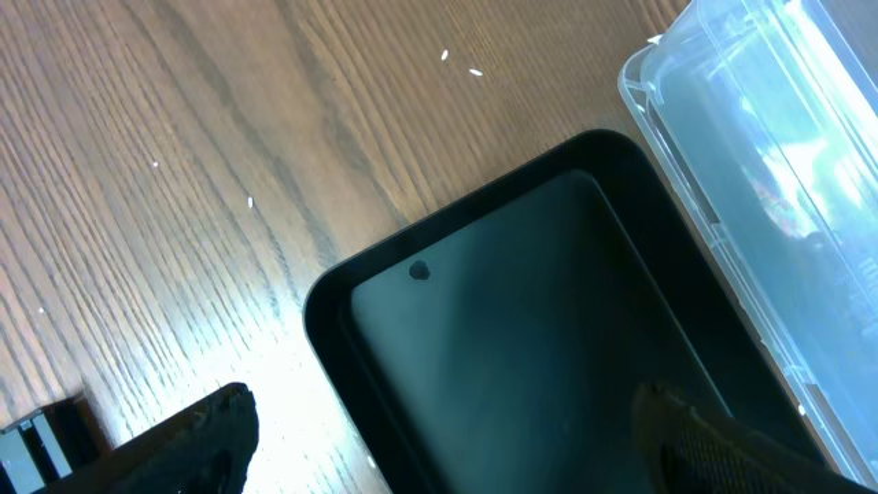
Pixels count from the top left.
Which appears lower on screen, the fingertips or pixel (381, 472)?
In the photo, pixel (381, 472) appears lower than the fingertips.
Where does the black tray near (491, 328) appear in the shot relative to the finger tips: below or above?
The black tray near (491, 328) appears above the finger tips in the shot.
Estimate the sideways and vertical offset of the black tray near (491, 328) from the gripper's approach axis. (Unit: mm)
The sideways and vertical offset from the gripper's axis to the black tray near (491, 328) is 28 millimetres right and 79 millimetres down.
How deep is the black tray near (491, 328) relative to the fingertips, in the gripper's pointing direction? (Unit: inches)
Measured along the approach axis, the fingertips are short of the black tray near (491, 328) by 5.4 inches.
